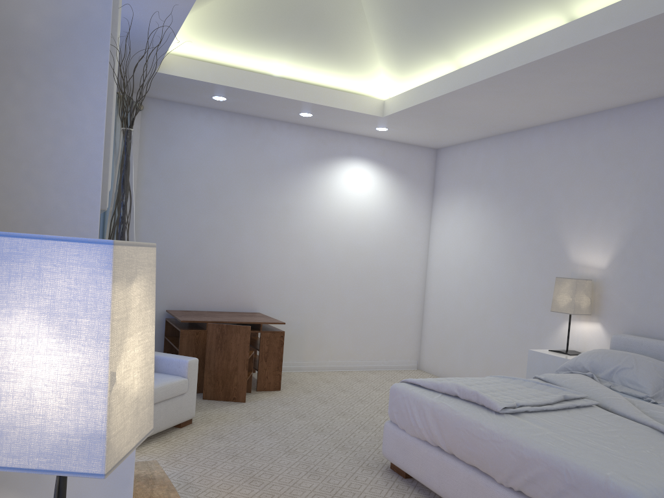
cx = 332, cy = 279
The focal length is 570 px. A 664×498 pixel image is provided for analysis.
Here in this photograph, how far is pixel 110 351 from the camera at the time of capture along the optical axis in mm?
767

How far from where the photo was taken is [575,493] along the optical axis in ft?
6.90

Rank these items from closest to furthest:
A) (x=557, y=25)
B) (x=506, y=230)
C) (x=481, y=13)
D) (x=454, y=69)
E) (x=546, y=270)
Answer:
(x=557, y=25)
(x=481, y=13)
(x=454, y=69)
(x=546, y=270)
(x=506, y=230)

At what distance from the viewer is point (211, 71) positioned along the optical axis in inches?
178

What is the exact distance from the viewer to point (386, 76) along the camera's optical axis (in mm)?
5060

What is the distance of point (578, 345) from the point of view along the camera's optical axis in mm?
4574

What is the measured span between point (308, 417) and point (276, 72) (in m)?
2.86

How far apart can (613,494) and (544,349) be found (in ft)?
8.77

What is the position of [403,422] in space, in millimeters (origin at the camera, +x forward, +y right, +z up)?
(3162, 391, -785)

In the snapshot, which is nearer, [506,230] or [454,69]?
[454,69]

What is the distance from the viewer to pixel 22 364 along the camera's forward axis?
0.76 meters

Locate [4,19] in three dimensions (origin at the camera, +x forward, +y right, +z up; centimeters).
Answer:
(118, -67, 53)

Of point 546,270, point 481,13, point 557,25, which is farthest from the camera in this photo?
point 546,270

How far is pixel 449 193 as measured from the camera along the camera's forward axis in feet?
20.4

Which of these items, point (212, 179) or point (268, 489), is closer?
point (268, 489)

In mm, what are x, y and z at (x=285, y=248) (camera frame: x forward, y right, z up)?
(5778, -467, 314)

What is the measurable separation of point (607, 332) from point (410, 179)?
279 centimetres

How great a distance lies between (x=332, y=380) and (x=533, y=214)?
243 centimetres

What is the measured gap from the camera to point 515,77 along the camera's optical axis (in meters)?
3.86

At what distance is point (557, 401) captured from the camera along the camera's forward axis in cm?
295

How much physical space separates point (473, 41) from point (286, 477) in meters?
3.17

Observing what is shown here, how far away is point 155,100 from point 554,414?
13.9 ft

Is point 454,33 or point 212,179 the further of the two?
point 212,179
